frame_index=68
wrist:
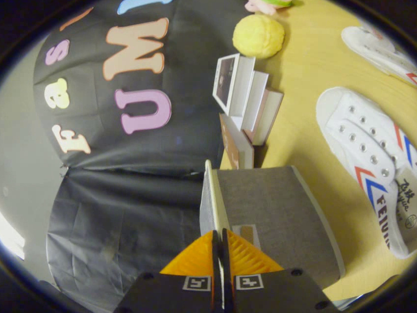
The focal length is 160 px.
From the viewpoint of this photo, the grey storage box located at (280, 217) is 6.9 in away.
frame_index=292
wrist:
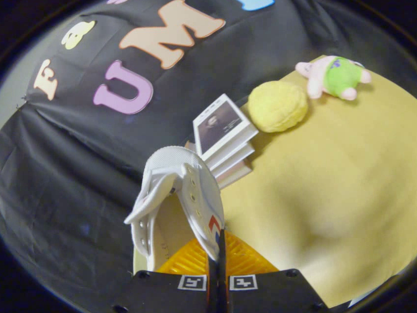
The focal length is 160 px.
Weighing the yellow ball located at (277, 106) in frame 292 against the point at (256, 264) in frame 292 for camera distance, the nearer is the point at (256, 264) in frame 292.
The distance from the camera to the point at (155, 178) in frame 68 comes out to 37.7 in.
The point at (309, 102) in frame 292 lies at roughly 15.1 in from the camera.
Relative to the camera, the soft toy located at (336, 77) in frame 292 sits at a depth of 9.2 in.
